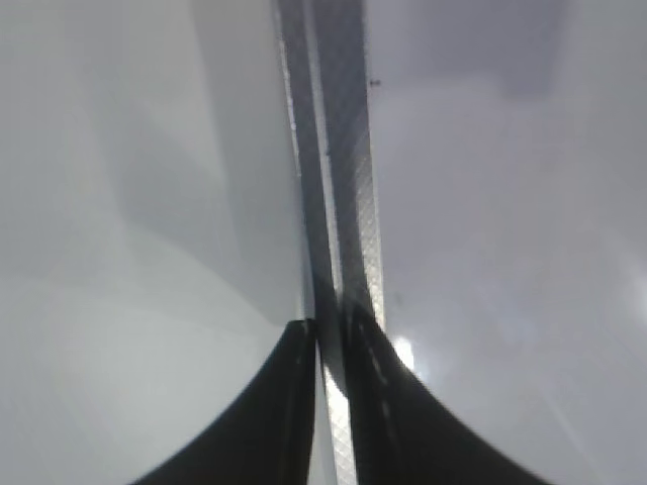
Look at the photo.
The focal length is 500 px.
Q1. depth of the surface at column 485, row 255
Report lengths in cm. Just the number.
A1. 14.3

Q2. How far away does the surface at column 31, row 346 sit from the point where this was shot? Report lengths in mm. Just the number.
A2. 147

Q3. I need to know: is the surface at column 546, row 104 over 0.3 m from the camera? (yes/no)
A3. No.

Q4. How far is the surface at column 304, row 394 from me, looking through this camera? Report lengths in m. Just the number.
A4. 0.088

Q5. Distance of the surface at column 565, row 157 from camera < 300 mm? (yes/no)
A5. Yes.

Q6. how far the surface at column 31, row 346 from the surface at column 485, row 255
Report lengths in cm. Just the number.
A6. 13.5

